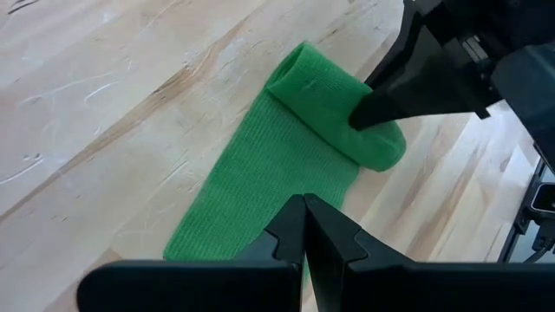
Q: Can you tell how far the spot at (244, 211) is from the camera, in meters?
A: 0.184m.
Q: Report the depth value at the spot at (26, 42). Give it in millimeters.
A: 139mm.
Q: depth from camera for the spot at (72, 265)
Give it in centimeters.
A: 14.4cm.
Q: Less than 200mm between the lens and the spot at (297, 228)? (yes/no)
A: Yes.
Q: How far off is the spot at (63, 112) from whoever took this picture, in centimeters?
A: 14.5cm.
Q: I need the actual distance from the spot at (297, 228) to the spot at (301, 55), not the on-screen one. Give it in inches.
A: 5.6in.
